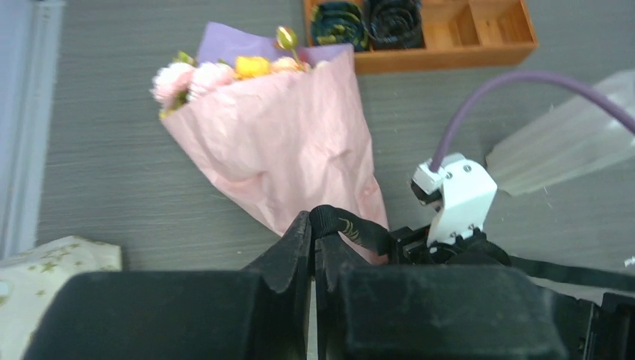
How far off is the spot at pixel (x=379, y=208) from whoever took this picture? 17.0 inches, roughly.
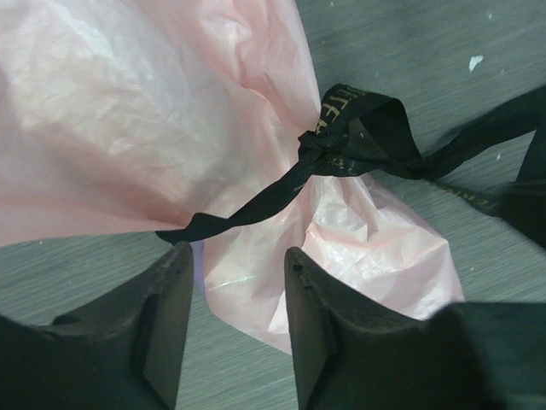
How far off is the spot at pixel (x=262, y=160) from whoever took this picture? 7.1 inches, roughly.
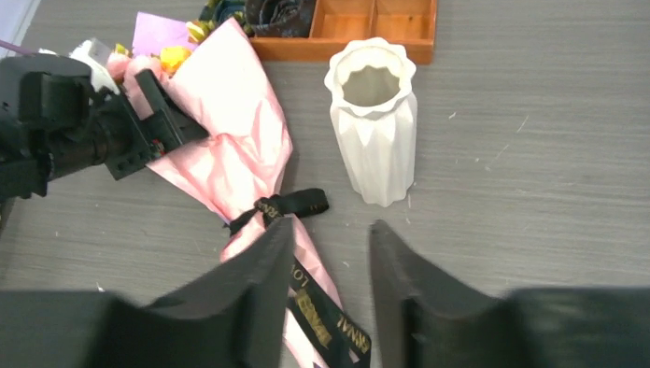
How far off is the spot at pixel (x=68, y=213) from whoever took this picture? 23.8 inches, roughly.
